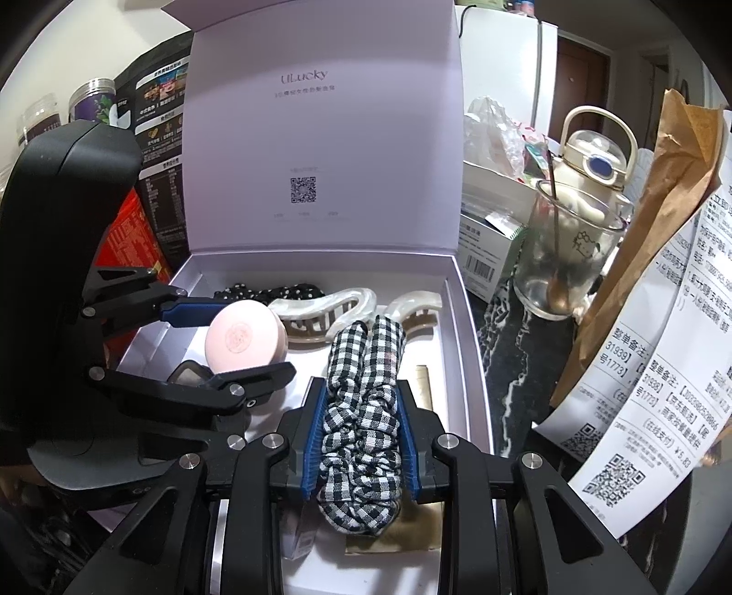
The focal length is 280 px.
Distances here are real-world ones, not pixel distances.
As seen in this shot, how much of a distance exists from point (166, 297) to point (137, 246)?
0.288ft

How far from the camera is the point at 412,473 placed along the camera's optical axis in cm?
6.8

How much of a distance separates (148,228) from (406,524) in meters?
0.278

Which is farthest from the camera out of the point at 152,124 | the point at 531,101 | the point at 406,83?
the point at 531,101

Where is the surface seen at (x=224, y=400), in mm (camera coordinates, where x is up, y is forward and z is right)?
(-36, 102, -56)

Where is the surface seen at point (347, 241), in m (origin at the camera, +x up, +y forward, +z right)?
(0.052, 0.200, -0.009)

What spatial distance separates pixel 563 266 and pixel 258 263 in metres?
0.260

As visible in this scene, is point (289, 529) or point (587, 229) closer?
point (289, 529)

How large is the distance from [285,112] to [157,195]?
0.504 feet

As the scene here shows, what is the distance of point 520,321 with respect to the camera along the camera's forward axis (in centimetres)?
22.6

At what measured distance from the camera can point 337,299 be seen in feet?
0.637

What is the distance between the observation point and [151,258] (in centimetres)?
18.7

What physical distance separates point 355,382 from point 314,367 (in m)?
0.096

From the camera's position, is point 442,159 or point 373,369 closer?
point 373,369

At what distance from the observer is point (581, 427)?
0.113 meters

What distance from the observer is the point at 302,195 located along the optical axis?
187mm

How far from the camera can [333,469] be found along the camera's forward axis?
0.088 meters

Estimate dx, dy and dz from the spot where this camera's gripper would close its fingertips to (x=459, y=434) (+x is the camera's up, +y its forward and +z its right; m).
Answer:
(-0.032, 0.013, 0.055)

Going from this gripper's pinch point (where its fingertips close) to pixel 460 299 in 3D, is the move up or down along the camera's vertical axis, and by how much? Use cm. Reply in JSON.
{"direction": "up", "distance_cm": 4.5}

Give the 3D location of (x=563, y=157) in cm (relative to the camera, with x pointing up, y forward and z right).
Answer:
(17.7, 22.2, 23.1)

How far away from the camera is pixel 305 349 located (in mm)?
211

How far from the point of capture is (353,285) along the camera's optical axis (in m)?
0.221

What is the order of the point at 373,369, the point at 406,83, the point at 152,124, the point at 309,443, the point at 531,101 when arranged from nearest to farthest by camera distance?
the point at 309,443
the point at 373,369
the point at 406,83
the point at 152,124
the point at 531,101

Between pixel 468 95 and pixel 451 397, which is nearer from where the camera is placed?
pixel 451 397

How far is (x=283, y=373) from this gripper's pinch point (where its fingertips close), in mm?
46

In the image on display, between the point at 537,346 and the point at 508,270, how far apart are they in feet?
0.237

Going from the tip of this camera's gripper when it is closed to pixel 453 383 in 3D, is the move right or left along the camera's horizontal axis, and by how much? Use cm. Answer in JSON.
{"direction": "right", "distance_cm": 5.8}
